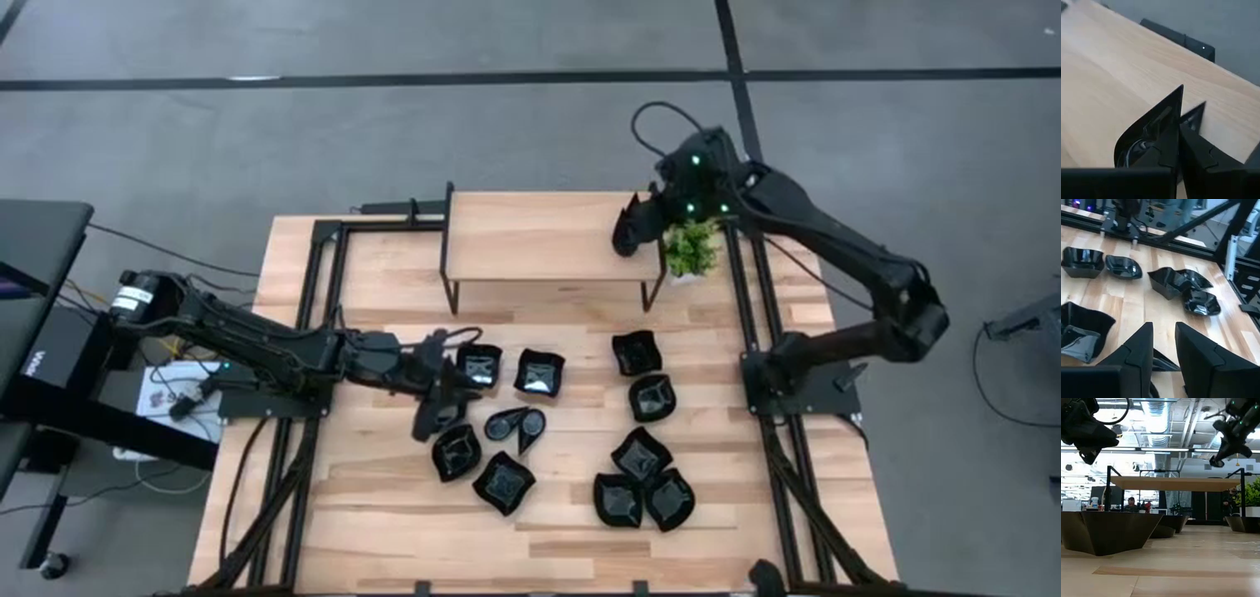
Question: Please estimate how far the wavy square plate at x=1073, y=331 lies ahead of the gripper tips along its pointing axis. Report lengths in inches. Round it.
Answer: 6 inches

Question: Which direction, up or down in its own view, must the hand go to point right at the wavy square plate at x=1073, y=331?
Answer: down

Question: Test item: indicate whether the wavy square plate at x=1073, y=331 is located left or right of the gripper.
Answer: left

